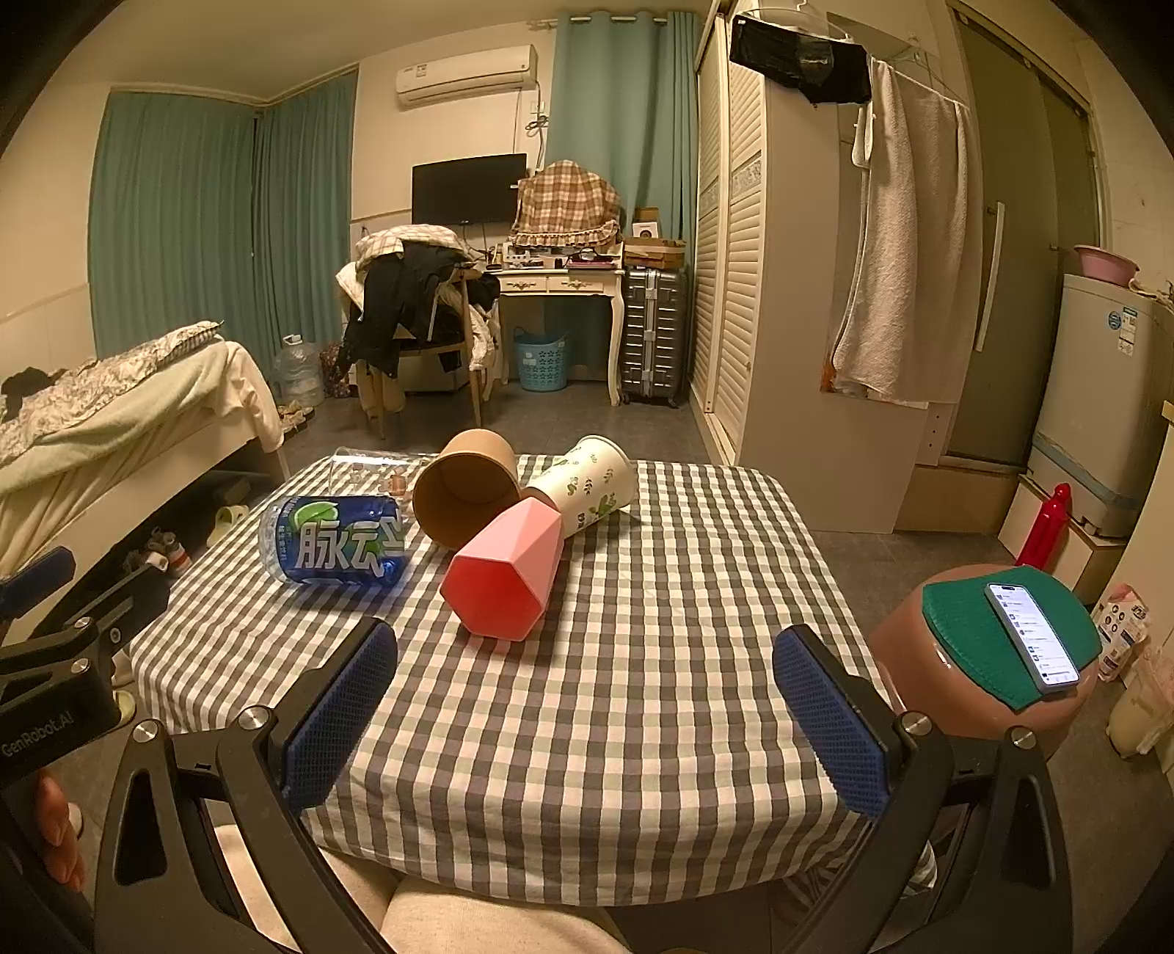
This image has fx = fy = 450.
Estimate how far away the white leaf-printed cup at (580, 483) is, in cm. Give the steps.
True span ≈ 6.1 cm
Endpoints: (559, 457), (605, 515)
Span in the image = √((605 - 559)² + (515 - 457)²) = 74 px
Depth = focal length × true span / span in the image = 450 × 6.1 / 74 = 37.1 cm
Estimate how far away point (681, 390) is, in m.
2.414
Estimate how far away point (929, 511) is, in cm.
123.6
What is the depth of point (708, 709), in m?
0.227
